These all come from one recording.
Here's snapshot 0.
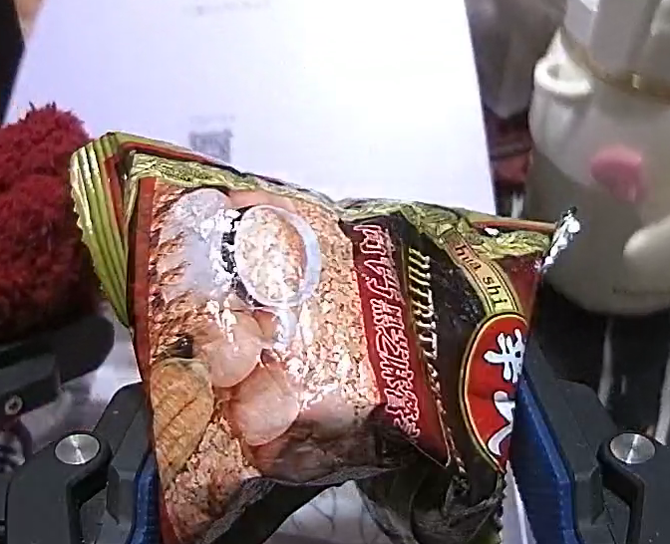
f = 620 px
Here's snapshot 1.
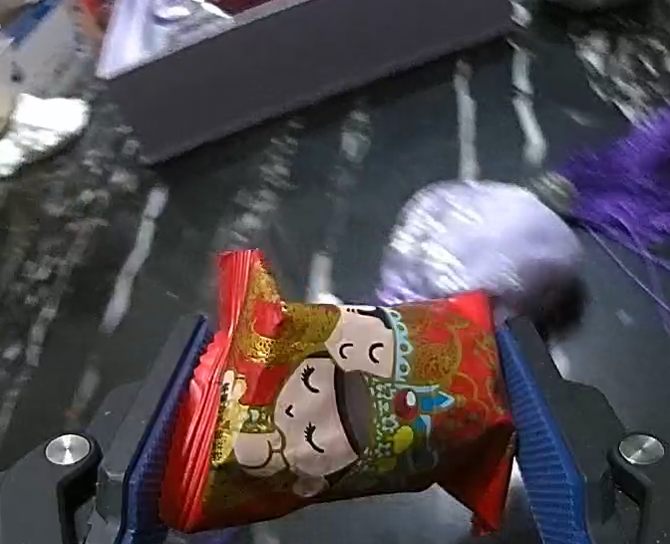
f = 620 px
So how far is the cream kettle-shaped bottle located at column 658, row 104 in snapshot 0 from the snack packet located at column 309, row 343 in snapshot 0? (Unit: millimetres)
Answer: 157mm
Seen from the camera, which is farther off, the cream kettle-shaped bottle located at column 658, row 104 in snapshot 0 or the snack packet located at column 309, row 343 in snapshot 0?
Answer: the cream kettle-shaped bottle
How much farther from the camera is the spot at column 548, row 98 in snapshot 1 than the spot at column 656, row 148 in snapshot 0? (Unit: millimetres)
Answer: 83mm
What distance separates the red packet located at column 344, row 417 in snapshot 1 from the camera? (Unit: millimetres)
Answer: 97mm
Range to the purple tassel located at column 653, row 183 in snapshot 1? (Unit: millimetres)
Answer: 214mm
